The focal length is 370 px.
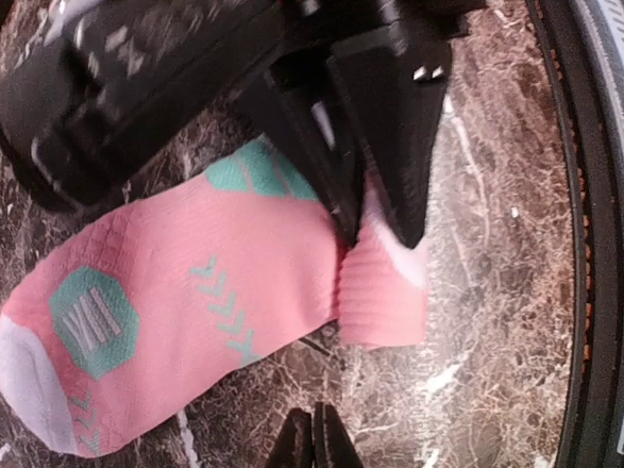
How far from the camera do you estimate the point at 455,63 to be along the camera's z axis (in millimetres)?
178

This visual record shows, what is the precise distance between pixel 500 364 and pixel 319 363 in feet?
0.299

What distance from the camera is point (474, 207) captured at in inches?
6.60

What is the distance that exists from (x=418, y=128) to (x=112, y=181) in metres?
0.085

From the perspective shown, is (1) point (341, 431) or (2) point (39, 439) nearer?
(1) point (341, 431)

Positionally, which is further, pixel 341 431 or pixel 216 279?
pixel 216 279

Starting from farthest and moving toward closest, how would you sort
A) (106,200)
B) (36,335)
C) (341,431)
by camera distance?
(106,200), (36,335), (341,431)

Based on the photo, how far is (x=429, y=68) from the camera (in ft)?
0.337

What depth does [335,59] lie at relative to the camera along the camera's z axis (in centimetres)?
8.9

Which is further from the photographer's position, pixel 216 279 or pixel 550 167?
pixel 550 167

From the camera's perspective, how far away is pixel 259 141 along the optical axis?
0.511ft

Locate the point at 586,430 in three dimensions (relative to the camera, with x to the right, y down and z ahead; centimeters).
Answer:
(16.5, 11.8, 15.4)

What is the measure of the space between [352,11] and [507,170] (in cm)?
13.1

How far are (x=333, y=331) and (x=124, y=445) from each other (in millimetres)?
120

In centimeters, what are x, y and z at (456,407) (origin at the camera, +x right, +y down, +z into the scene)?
(7.0, 8.4, 15.5)

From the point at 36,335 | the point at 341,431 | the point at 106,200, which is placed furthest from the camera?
the point at 106,200

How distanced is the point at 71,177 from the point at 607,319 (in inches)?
9.77

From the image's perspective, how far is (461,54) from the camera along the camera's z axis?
179mm

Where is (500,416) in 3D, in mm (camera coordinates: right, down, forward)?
(97, 94, 155)

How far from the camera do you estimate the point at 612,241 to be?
0.558 feet

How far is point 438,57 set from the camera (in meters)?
0.107

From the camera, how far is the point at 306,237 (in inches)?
5.79

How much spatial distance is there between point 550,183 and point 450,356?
0.359ft
